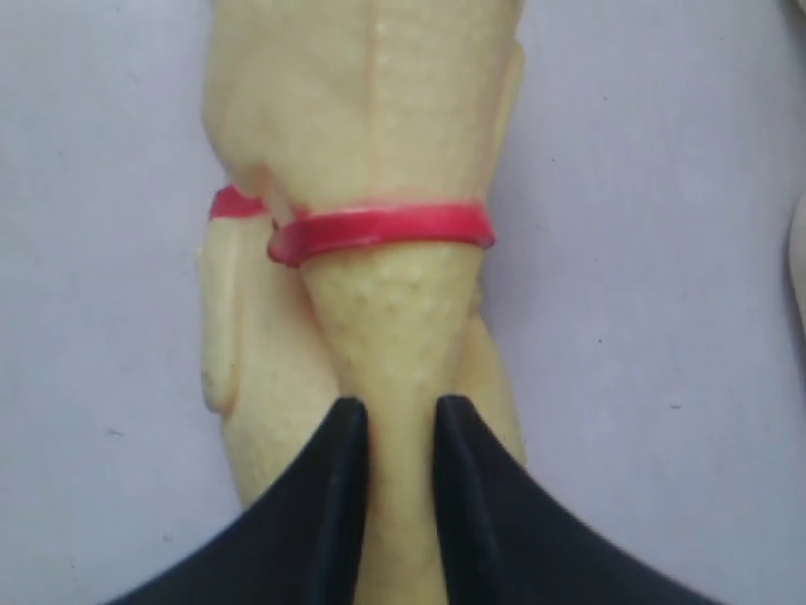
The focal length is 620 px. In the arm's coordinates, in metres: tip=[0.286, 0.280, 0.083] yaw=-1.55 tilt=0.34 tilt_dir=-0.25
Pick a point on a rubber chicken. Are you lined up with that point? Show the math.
Rubber chicken: pixel (357, 114)
Spot straight below the gripper: (398, 441)
Offset right in the picture: about -0.009 m
Offset up in the picture: about 0.061 m
Picture right, in the arm's axes = (cos(yaw), sin(yaw)) = (cos(-1.55), sin(-1.55)) = (0.021, -1.000)
Picture up, in the arm's axes = (-sin(yaw), cos(yaw)) = (1.000, 0.021)
Move = offset right * picture right + offset up * picture up = -0.009 * (0.021, -1.000) + 0.061 * (1.000, 0.021) = (0.061, 0.010) m
Target = tip + move = (0.286, 0.280) + (0.061, 0.010) = (0.347, 0.290) m
Length of the move = sqrt(0.061^2 + 0.010^2) = 0.062 m
Lined up (within 0.02 m)? 0.062 >= 0.02, so no
